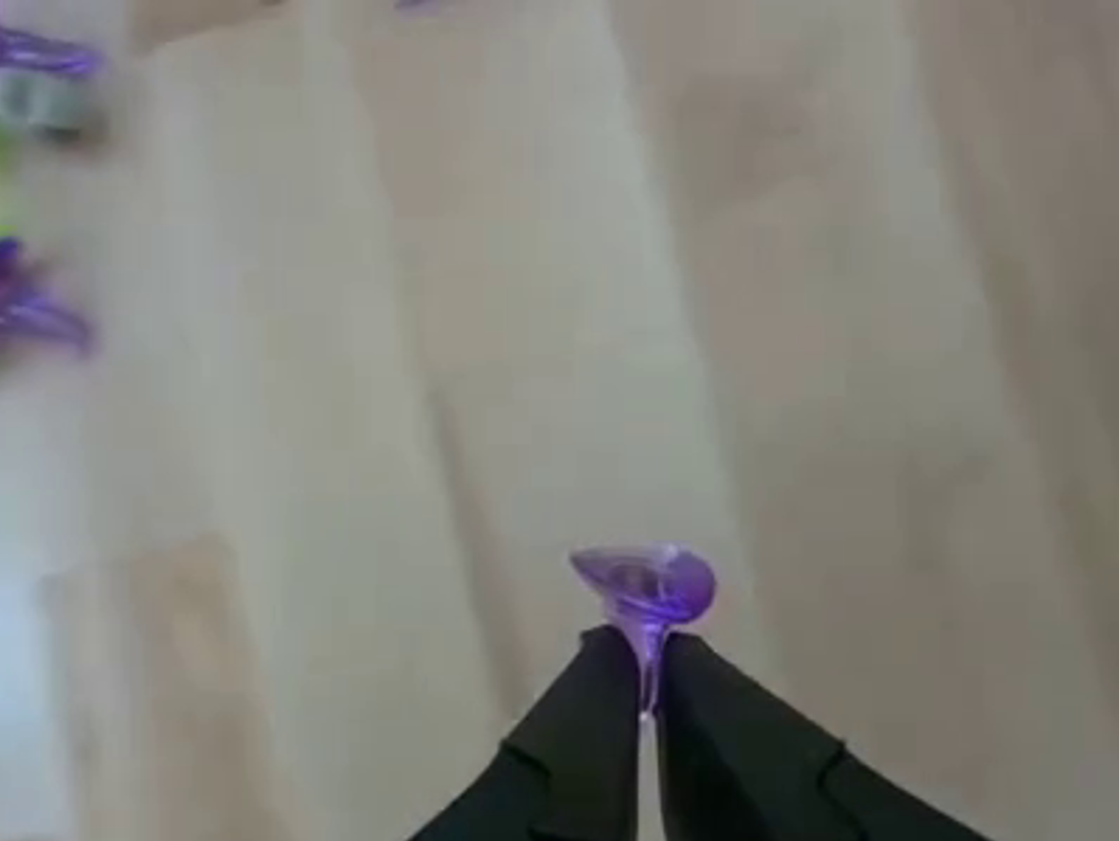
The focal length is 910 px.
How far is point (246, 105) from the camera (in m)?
0.166
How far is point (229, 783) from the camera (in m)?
0.164
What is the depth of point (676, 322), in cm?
14.7
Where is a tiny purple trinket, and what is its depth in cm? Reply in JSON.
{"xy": [4, 307], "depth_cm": 17.5}
